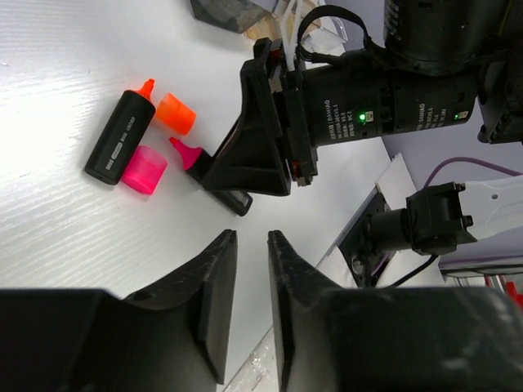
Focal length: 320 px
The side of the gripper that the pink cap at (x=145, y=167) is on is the left.
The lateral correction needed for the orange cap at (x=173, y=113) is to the left.
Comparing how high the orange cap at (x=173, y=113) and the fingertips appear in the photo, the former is higher.
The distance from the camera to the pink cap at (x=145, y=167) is 24.1 centimetres.
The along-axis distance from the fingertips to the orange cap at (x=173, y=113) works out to 14.8 centimetres.
